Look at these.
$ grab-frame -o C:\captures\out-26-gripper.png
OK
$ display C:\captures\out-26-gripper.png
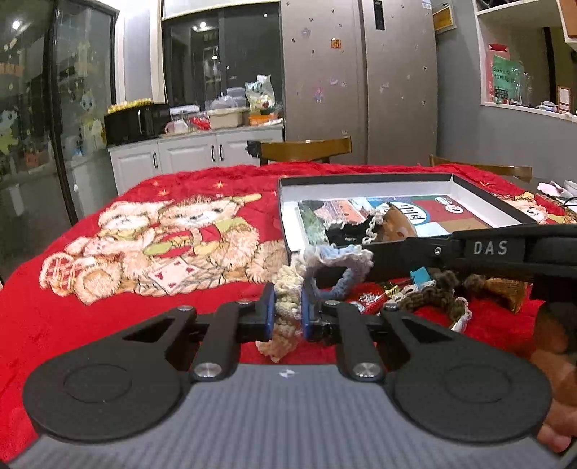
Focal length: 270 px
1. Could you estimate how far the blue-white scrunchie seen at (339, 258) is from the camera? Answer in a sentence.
In this image, the depth of the blue-white scrunchie seen at (339, 258) is roughly 140 mm.
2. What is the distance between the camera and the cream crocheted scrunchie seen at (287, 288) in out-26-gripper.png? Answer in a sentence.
The cream crocheted scrunchie seen at (287, 288) in out-26-gripper.png sits 138 mm from the camera.
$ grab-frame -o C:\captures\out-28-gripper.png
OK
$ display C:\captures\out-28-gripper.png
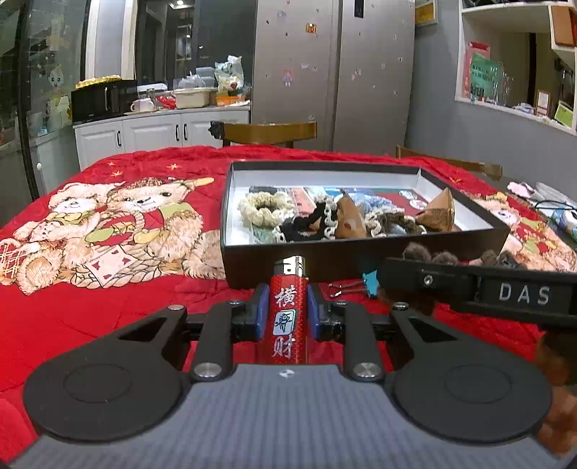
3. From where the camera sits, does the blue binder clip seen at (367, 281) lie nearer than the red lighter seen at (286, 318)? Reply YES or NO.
NO.
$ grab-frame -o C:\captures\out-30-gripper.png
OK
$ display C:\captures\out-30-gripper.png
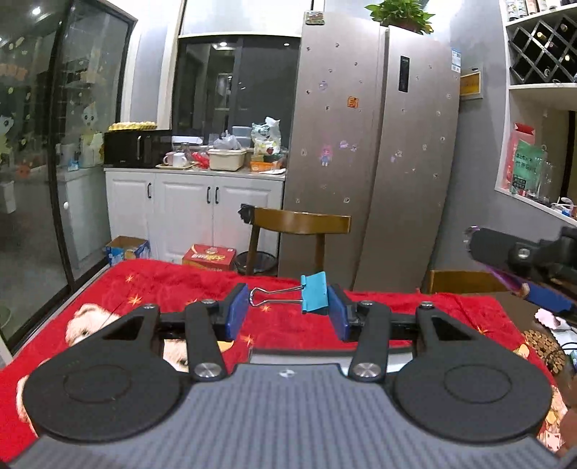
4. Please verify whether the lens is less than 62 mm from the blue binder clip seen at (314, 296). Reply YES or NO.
NO.
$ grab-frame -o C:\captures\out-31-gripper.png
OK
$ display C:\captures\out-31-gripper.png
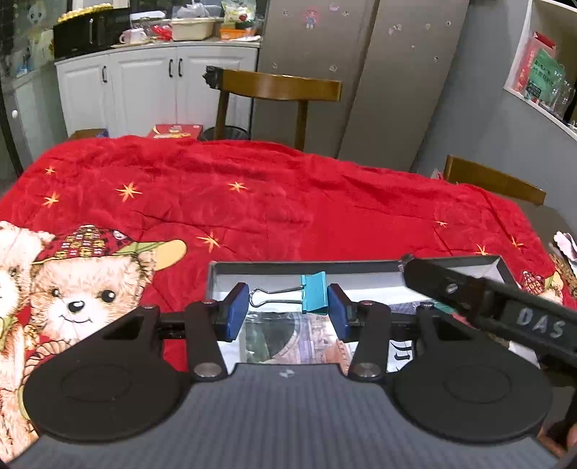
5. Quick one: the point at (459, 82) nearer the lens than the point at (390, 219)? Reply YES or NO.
NO.
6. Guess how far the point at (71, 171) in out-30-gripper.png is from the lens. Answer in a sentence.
The distance from the camera to the point at (71, 171) in out-30-gripper.png is 1452 mm.
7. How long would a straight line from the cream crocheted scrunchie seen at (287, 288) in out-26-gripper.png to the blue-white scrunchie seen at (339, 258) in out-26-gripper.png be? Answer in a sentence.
The estimated distance from the blue-white scrunchie seen at (339, 258) in out-26-gripper.png to the cream crocheted scrunchie seen at (287, 288) in out-26-gripper.png is 32 mm.
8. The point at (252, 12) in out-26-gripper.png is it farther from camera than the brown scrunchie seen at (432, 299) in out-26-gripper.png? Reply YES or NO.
YES.
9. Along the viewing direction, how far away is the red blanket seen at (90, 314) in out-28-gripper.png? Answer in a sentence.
Looking through the camera, the red blanket seen at (90, 314) in out-28-gripper.png is about 161 mm away.
